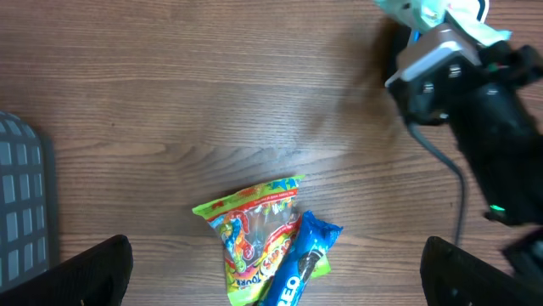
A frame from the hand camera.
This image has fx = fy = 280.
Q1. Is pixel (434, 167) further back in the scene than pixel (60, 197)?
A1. Yep.

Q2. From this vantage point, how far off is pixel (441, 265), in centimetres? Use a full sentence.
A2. Pixel (441, 265) lies at roughly 7.9cm from the camera.

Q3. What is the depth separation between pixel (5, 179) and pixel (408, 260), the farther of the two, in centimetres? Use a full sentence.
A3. The extra depth of pixel (408, 260) over pixel (5, 179) is 14.7cm.

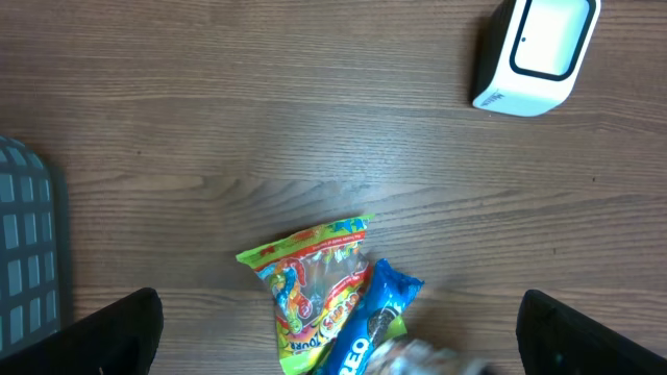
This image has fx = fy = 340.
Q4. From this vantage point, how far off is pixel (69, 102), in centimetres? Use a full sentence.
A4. Pixel (69, 102) lies at roughly 36.2cm from the camera.

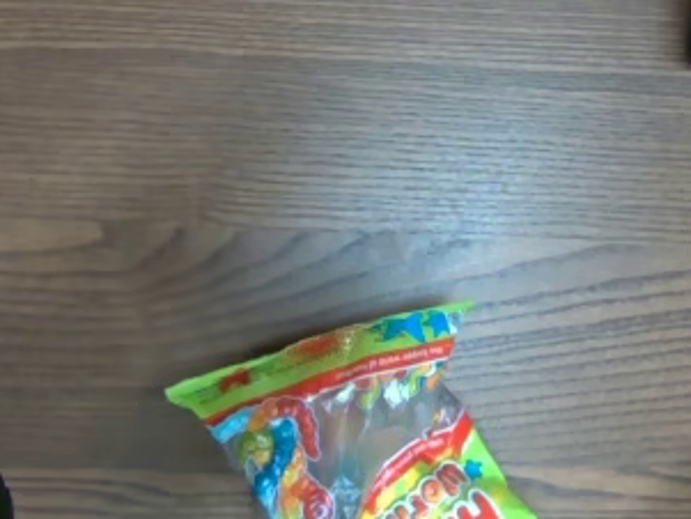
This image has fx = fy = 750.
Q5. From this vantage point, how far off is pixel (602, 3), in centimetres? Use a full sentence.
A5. Pixel (602, 3) lies at roughly 39.6cm from the camera.

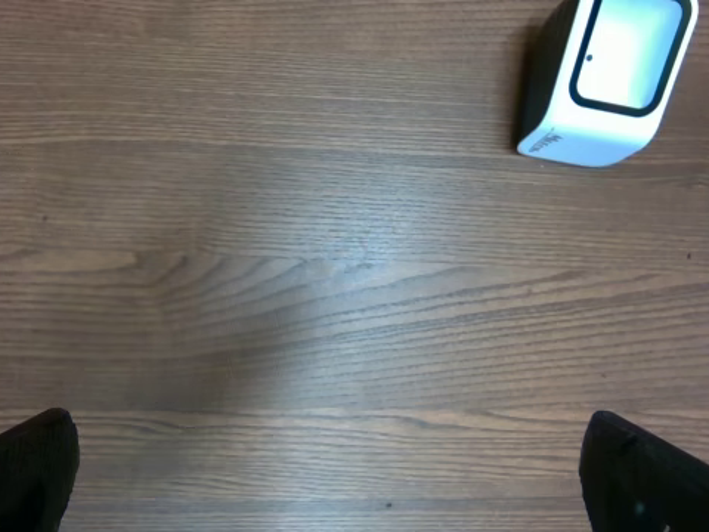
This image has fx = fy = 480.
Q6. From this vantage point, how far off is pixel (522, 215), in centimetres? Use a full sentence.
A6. Pixel (522, 215) lies at roughly 42.1cm from the camera.

